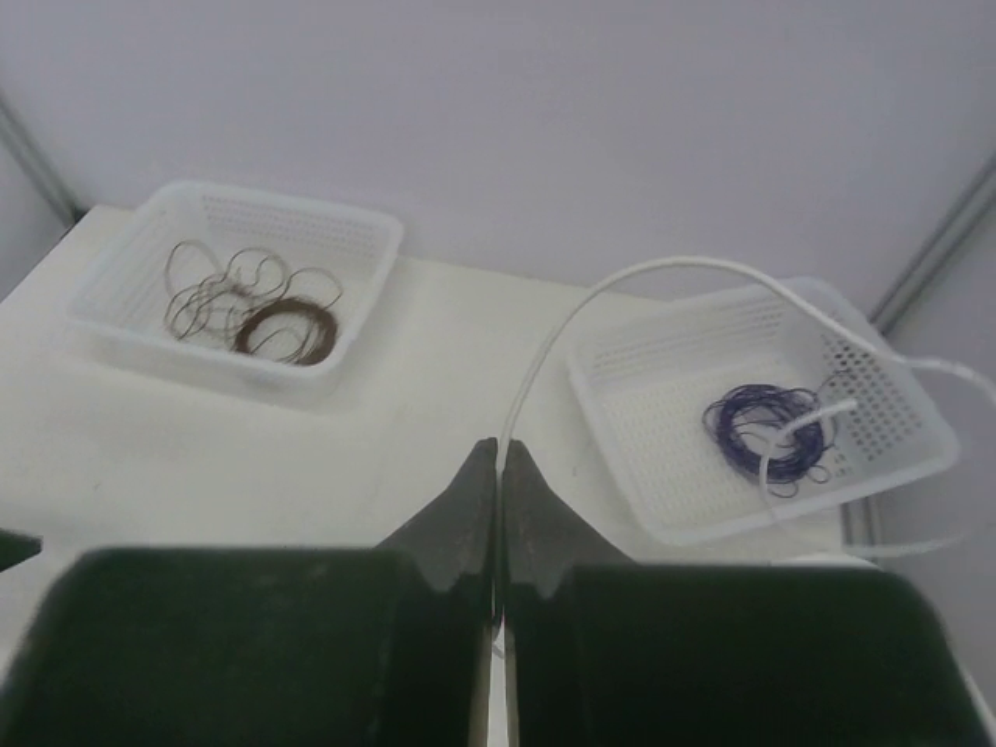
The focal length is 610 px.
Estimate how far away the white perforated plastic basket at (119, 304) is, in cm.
81.5
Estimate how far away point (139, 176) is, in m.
0.88
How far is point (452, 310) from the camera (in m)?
0.83
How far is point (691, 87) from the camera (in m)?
0.60
